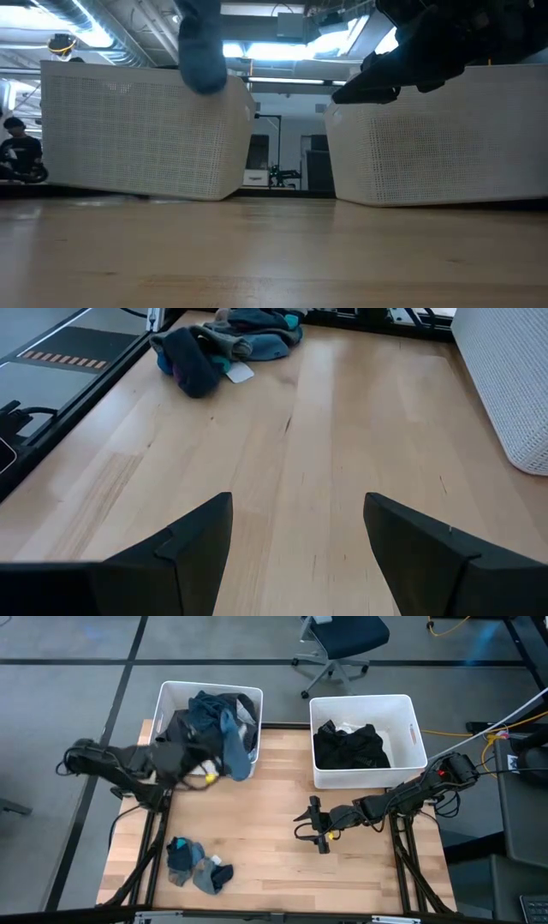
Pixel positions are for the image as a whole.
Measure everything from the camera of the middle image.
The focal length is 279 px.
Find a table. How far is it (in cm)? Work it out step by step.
Position in the image: (343, 454)
Endpoints: (34, 470), (517, 470)
Span in pixels = 517 - 34 = 483 px
Actual span: about 50.0 cm
Distance from the camera = focal length * actual span / span in pixels = 279 * 50.0 / 483 = 28.9 cm
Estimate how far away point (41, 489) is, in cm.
25.4
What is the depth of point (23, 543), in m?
0.22
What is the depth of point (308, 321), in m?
0.53
